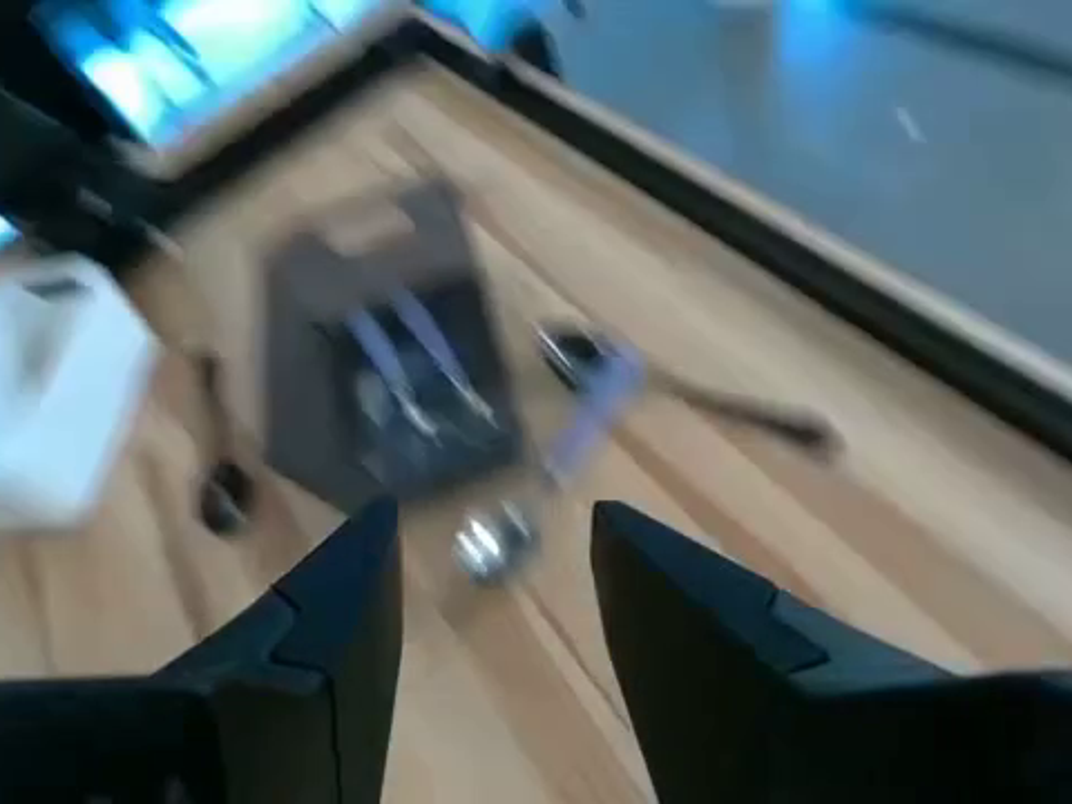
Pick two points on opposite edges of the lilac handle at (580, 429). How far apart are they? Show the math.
Real size ~ 9.5 cm
Endpoints: (546, 477), (637, 353)
Size in pixels = sqrt((637 - 546)**2 + (477 - 353)**2) = 154 px
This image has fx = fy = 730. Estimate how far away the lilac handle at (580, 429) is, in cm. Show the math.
Depth = focal length * real size / size in pixels = 730 * 9.5 / 154 = 45.0 cm
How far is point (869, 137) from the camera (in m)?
1.574
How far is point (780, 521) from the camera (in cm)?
35.8
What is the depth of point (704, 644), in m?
0.070
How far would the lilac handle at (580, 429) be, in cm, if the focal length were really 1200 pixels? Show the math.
Depth = focal length * real size / size in pixels = 1200 * 9.5 / 154 = 74.0 cm
